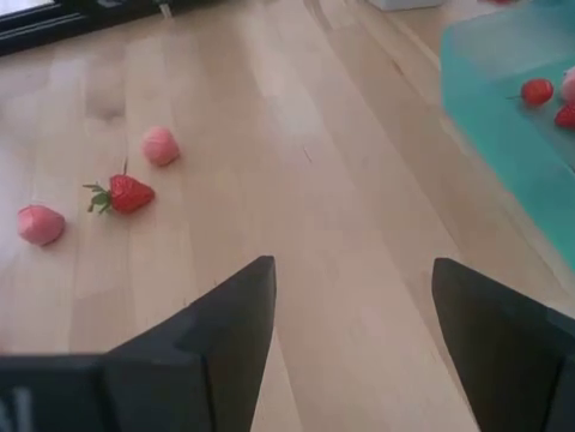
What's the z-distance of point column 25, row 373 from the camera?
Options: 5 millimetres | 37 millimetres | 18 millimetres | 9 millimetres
37 millimetres

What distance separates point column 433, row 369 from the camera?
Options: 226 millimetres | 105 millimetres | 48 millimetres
226 millimetres

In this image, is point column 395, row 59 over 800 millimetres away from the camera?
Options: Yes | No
No

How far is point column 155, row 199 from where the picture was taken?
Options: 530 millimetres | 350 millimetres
350 millimetres

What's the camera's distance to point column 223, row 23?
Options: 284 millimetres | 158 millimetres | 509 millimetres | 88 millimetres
509 millimetres

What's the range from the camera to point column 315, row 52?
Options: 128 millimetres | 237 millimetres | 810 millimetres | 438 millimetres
438 millimetres

